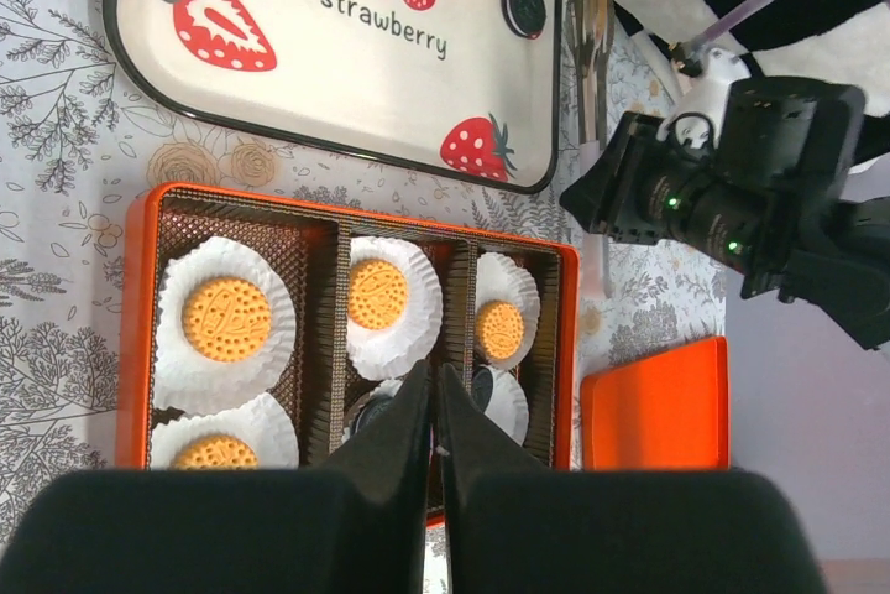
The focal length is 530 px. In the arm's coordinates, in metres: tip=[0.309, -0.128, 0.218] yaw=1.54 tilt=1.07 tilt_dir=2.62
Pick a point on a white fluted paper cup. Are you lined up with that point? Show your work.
White fluted paper cup: pixel (207, 386)
Where the gripper would land if it went straight down: (215, 338)
Gap right in the image ≈ -0.003 m
Gap up in the image ≈ -0.027 m
Image right, in the arm's axes = (cos(yaw), sin(yaw)) = (cos(1.54), sin(1.54)) = (0.031, 1.000)
Image up, in the arm's axes = (-sin(yaw), cos(yaw)) = (-1.000, 0.031)
Move = gap right · image right + gap up · image up = -0.003 · (0.031, 1.000) + (-0.027) · (-1.000, 0.031) = (0.027, -0.004) m
Goal = tip + move = (0.309, -0.128) + (0.027, -0.004) = (0.336, -0.132) m
Length of the move = √(0.027² + (-0.004)²) = 0.027 m
Lined up (within 0.02 m)? 0.027 ≥ 0.02, so no
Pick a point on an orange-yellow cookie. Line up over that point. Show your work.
Orange-yellow cookie: pixel (228, 308)
Where the gripper would land if it went straight down: (215, 338)
Gap right in the image ≈ 0.006 m
Gap up in the image ≈ 0.017 m
Image right, in the arm's axes = (cos(yaw), sin(yaw)) = (cos(1.54), sin(1.54)) = (0.031, 1.000)
Image up, in the arm's axes = (-sin(yaw), cos(yaw)) = (-1.000, 0.031)
Move = gap right · image right + gap up · image up = 0.006 · (0.031, 1.000) + 0.017 · (-1.000, 0.031) = (-0.017, 0.007) m
Goal = tip + move = (0.309, -0.128) + (-0.017, 0.007) = (0.292, -0.121) m
Length of the move = √((-0.017)² + 0.007²) = 0.018 m
Lined up to begin with (within 0.02 m)? 0.018 < 0.02, so yes
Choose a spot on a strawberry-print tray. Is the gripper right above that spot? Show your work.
Strawberry-print tray: pixel (407, 83)
Where the gripper would land if it went straight down: (215, 338)
Gap right in the image ≈ 0.137 m
Gap up in the image ≈ 0.183 m
Image right, in the arm's axes = (cos(yaw), sin(yaw)) = (cos(1.54), sin(1.54)) = (0.031, 1.000)
Image up, in the arm's axes = (-sin(yaw), cos(yaw)) = (-1.000, 0.031)
Move = gap right · image right + gap up · image up = 0.137 · (0.031, 1.000) + 0.183 · (-1.000, 0.031) = (-0.179, 0.143) m
Goal = tip + move = (0.309, -0.128) + (-0.179, 0.143) = (0.130, 0.015) m
Length of the move = √((-0.179)² + 0.143²) = 0.229 m
Lined up (within 0.02 m)? 0.229 ≥ 0.02, so no
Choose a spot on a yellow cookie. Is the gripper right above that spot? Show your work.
Yellow cookie: pixel (501, 324)
Where the gripper would land if it went straight down: (215, 338)
Gap right in the image ≈ 0.227 m
Gap up in the image ≈ 0.003 m
Image right, in the arm's axes = (cos(yaw), sin(yaw)) = (cos(1.54), sin(1.54)) = (0.031, 1.000)
Image up, in the arm's axes = (-sin(yaw), cos(yaw)) = (-1.000, 0.031)
Move = gap right · image right + gap up · image up = 0.227 · (0.031, 1.000) + 0.003 · (-1.000, 0.031) = (0.004, 0.227) m
Goal = tip + move = (0.309, -0.128) + (0.004, 0.227) = (0.313, 0.099) m
Length of the move = √(0.004² + 0.227²) = 0.227 m
Lined up (within 0.02 m)? 0.227 ≥ 0.02, so no
